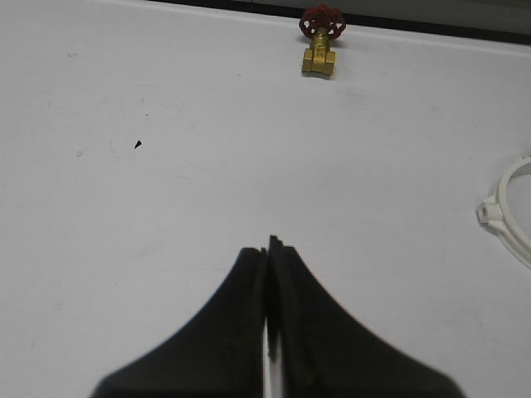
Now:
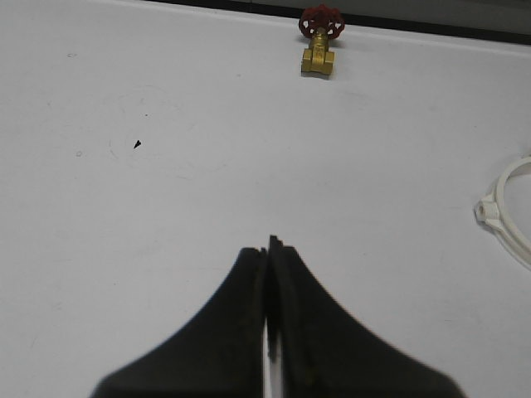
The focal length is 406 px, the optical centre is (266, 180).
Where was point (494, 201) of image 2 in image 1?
[496, 203]
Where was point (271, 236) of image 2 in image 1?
[271, 236]
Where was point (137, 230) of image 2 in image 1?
[137, 230]
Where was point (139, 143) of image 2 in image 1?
[140, 143]
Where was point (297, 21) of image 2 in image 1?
[298, 21]
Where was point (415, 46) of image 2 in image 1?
[416, 47]
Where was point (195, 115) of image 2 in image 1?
[195, 115]
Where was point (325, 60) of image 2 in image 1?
[326, 61]
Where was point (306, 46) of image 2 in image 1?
[307, 46]
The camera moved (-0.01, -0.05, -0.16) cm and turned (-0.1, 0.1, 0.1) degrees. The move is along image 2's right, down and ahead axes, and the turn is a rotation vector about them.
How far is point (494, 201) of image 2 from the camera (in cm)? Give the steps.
Same point in image 1: (496, 203)
Lens distortion: small
Without the rotation = (496, 203) rotated by (0.1, -0.1, -0.1) degrees = (495, 202)
Shift in x = 495 - 494 = 1 px, too small to triangulate
Depth ~ 35.0 cm
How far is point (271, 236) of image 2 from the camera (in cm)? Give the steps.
Same point in image 1: (271, 236)
Lens distortion: small
Without the rotation = (271, 236) rotated by (0.1, -0.1, -0.1) degrees = (270, 235)
Shift in x = 270 - 271 = -1 px, too small to triangulate
Depth ~ 33.0 cm
